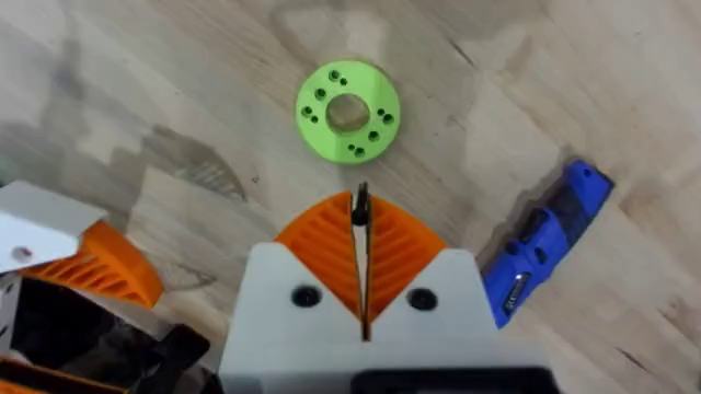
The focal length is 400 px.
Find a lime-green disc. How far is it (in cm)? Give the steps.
Pixel: (346, 77)
Edges: (311, 74), (385, 148)
Apparent size = √((385 - 311)² + (148 - 74)²) = 105 px
Physical size ≈ 8.7 cm
Depth = focal length · physical size / apparent size = 400 · 8.7 / 105 = 33.1 cm
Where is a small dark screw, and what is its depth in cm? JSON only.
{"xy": [422, 297], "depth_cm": 13.6}
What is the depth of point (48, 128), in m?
0.367
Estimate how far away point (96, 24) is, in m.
0.329
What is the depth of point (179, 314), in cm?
45.0
